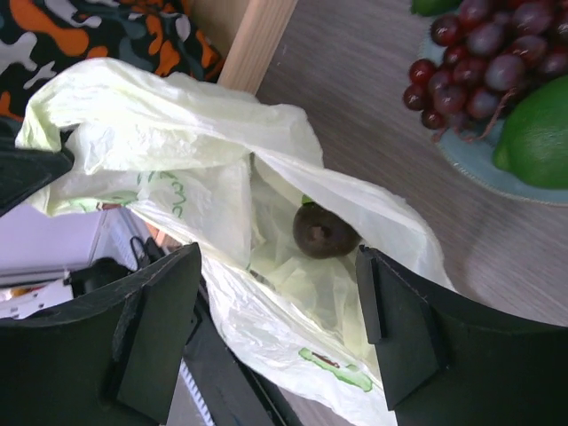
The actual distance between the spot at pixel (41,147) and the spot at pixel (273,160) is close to 0.15 m.
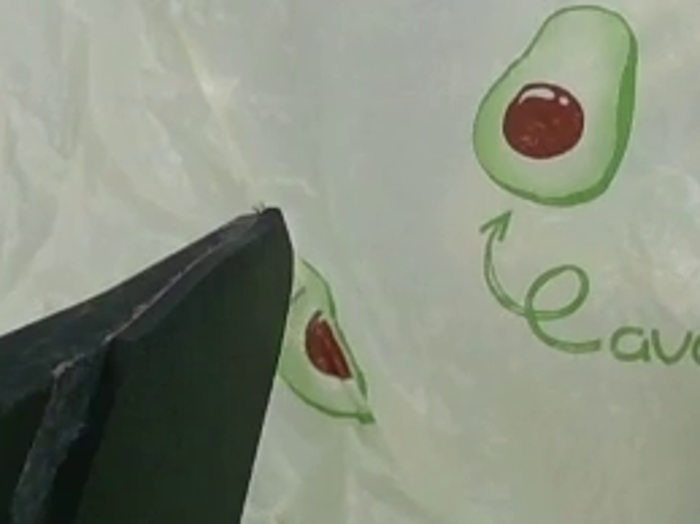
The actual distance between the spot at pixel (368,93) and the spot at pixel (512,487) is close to 0.11 m.
